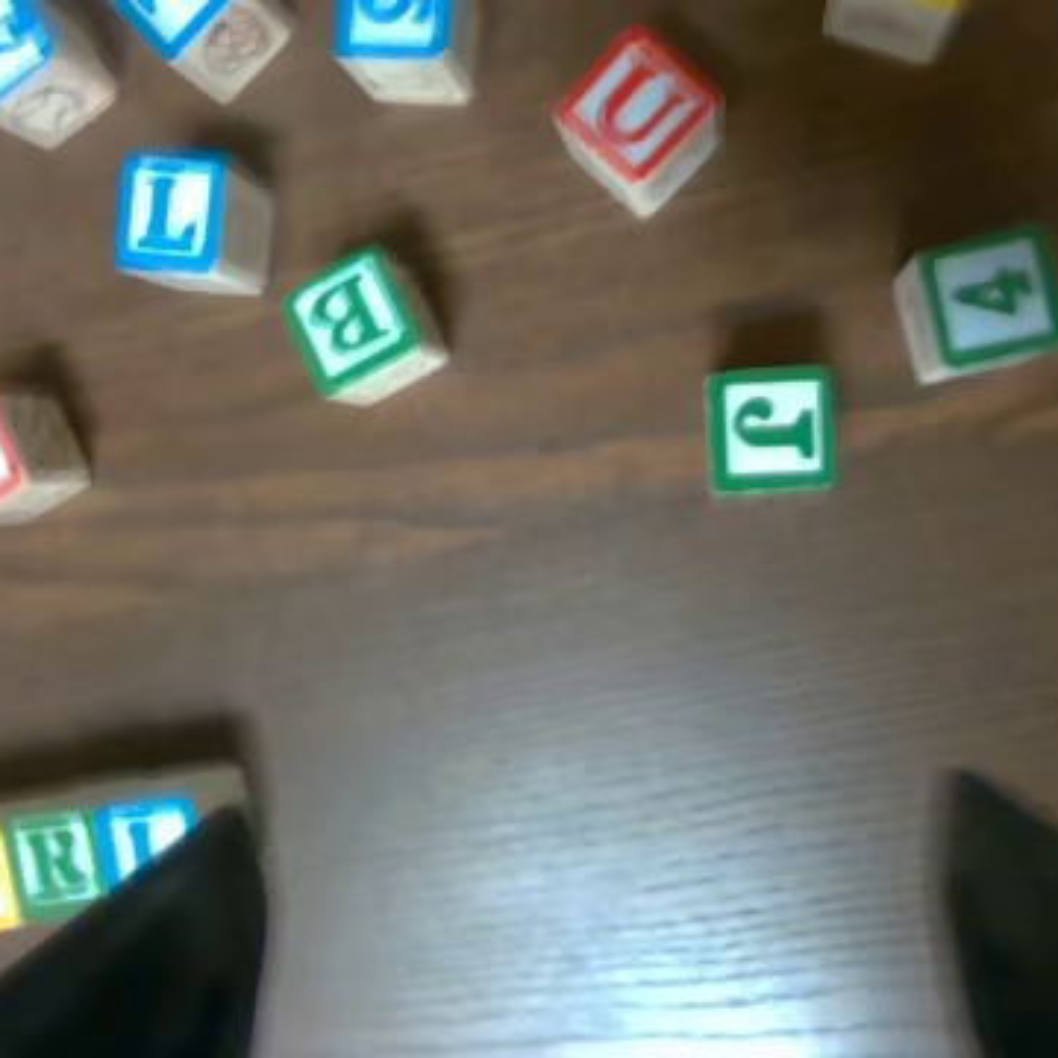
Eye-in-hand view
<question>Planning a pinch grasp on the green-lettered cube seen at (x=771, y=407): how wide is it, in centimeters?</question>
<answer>Around 3 centimeters, I'd say.</answer>
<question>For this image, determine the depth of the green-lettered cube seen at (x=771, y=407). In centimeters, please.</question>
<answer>Maybe 24 centimeters.</answer>
